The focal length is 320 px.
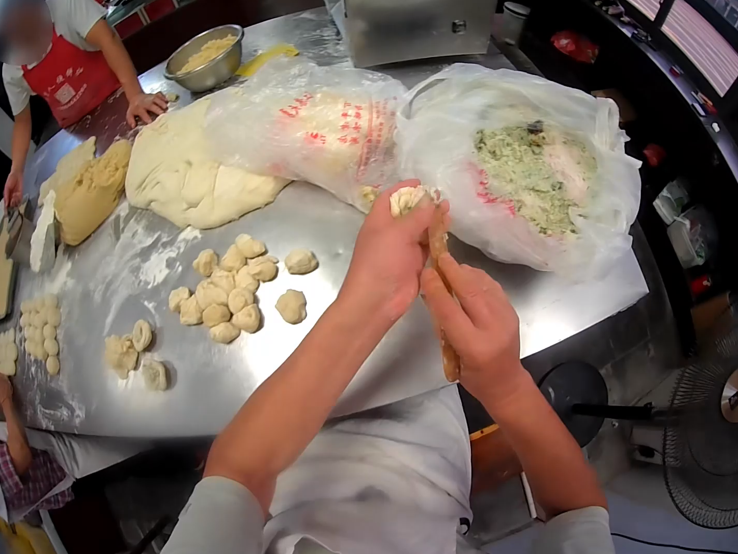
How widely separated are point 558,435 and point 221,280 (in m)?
0.528

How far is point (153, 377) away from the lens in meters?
0.451

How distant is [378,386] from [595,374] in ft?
4.494

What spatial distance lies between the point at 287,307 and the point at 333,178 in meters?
0.220

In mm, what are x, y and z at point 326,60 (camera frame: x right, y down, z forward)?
(-116, -565, 692)

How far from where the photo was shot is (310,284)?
0.511 m

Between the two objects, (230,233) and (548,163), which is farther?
(230,233)

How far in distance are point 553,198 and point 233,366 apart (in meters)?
0.571

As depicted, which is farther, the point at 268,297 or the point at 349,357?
the point at 268,297

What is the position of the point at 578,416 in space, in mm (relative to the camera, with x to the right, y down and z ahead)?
(929, 641, 1107)

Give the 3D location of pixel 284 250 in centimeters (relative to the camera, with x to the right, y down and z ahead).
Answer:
(-14.4, -4.5, 52.9)

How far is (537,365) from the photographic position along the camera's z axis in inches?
48.91

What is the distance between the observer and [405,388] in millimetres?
459

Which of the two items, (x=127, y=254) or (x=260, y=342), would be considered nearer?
(x=260, y=342)

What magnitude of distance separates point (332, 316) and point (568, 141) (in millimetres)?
488

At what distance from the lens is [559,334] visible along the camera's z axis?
1.511 ft

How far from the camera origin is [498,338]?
0.261m

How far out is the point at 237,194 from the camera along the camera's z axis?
52.6 cm

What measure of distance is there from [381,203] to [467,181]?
0.462 feet

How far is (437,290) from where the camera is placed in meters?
0.282

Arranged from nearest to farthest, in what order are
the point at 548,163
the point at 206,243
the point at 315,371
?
1. the point at 315,371
2. the point at 548,163
3. the point at 206,243

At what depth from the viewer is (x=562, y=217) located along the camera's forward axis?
1.360 ft

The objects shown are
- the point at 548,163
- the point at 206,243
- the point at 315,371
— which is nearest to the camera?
the point at 315,371
